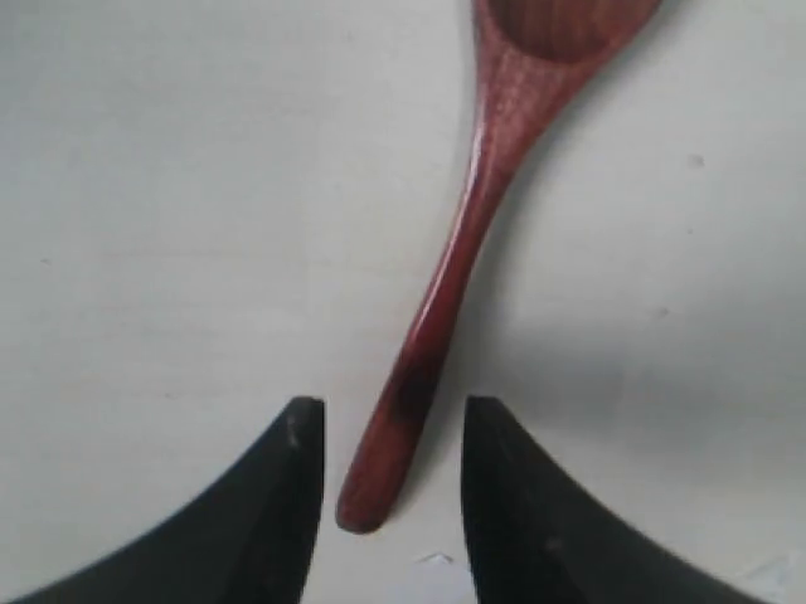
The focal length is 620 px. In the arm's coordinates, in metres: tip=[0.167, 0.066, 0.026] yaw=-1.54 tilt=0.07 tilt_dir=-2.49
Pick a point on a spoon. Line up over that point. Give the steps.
Spoon: at (538, 47)
Going straight down, the gripper lands at: (392, 360)
Offset right in the image ≈ 0.027 m
Offset up in the image ≈ 0.070 m
Image right, in the arm's axes = (cos(yaw), sin(yaw)) = (cos(-1.54), sin(-1.54)) = (0.031, -1.000)
Image up, in the arm's axes = (-sin(yaw), cos(yaw)) = (1.000, 0.031)
Move = offset right * image right + offset up * image up = 0.027 * (0.031, -1.000) + 0.070 * (1.000, 0.031) = (0.071, -0.025) m
New position = tip + move = (0.167, 0.066) + (0.071, -0.025) = (0.238, 0.041) m
Distance to move = sqrt(0.071^2 + (-0.025)^2) = 0.075 m
Lined up to begin with (within 0.02 m)? 0.075 >= 0.02, so no
